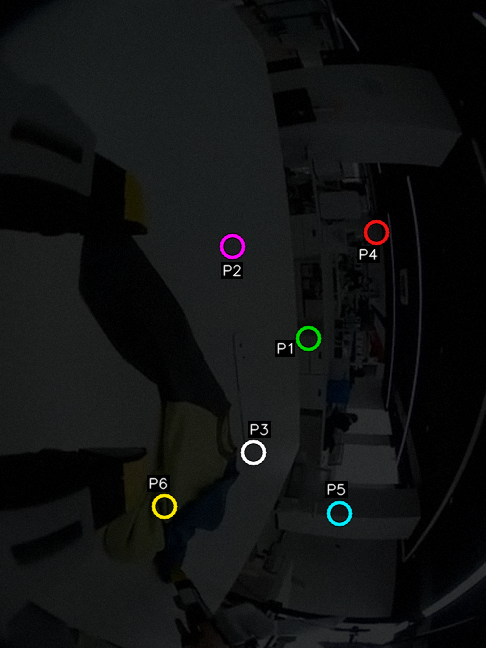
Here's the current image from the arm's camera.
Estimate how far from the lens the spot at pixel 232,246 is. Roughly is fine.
about 0.5 meters
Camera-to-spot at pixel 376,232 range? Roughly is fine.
about 6.0 meters
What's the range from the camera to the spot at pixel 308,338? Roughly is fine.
about 2.4 meters
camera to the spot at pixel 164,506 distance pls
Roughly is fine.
about 0.3 meters
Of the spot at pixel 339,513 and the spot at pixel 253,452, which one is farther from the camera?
the spot at pixel 339,513
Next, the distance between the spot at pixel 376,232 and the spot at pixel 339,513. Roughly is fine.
about 6.7 meters
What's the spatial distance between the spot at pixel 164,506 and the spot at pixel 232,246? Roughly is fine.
about 0.5 meters
